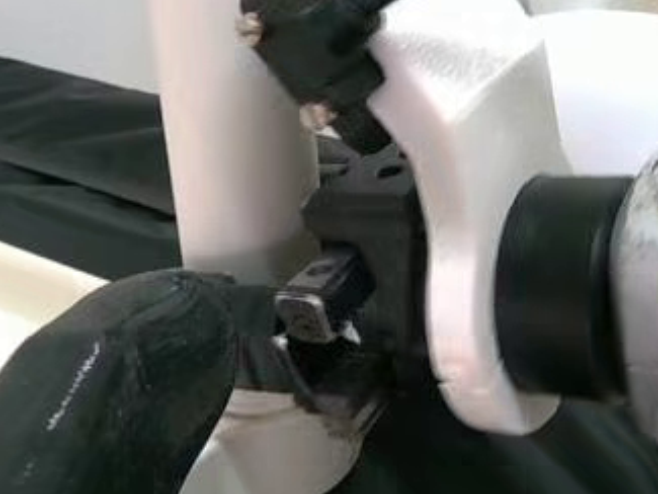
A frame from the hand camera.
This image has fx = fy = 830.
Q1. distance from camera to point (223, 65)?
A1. ~16.8 cm.

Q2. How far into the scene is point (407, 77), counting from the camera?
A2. ~13.2 cm.

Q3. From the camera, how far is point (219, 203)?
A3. ~18.3 cm.

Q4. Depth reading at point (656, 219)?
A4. ~13.1 cm.

